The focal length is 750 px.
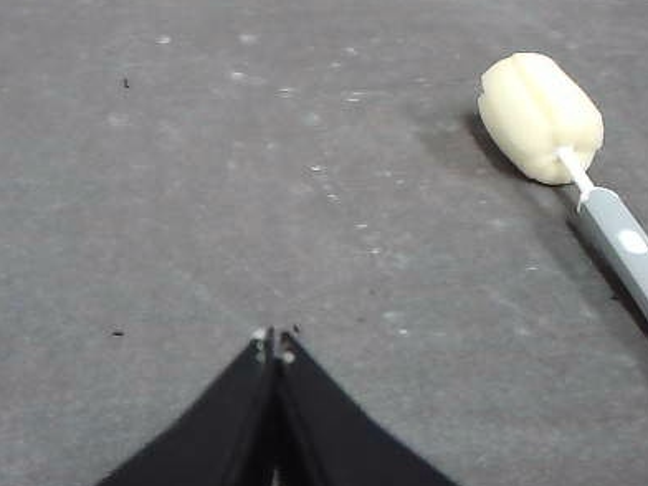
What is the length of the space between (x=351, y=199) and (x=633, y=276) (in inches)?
5.38

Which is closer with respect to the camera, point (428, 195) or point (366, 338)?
point (366, 338)

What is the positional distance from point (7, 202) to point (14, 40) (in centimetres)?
22.4

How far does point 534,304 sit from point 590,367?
38mm

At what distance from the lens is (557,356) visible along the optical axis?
30.8cm

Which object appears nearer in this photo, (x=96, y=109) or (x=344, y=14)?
(x=96, y=109)

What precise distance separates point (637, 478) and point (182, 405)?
156mm

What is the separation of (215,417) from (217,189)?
0.977 ft

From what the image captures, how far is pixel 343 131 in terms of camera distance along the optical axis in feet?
1.490

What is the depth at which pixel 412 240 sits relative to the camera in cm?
36.6

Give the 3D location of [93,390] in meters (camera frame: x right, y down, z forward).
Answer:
(-0.084, 0.054, 0.271)

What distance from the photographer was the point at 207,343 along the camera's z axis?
11.65 inches

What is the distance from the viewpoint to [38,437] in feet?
0.830

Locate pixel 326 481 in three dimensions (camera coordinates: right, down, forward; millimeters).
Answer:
(0, 26, 84)

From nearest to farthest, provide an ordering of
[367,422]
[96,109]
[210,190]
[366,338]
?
[367,422]
[366,338]
[210,190]
[96,109]

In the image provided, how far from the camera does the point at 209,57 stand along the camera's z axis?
53.4 cm

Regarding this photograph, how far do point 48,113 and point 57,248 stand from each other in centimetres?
14.4

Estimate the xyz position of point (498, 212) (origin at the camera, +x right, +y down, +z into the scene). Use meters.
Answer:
(0.089, -0.016, 0.392)

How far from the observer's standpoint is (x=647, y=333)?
325mm

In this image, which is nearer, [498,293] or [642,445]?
[642,445]

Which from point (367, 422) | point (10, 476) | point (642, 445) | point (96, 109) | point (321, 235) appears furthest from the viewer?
point (96, 109)

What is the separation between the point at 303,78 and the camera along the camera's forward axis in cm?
51.5

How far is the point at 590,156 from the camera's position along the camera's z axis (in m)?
0.414
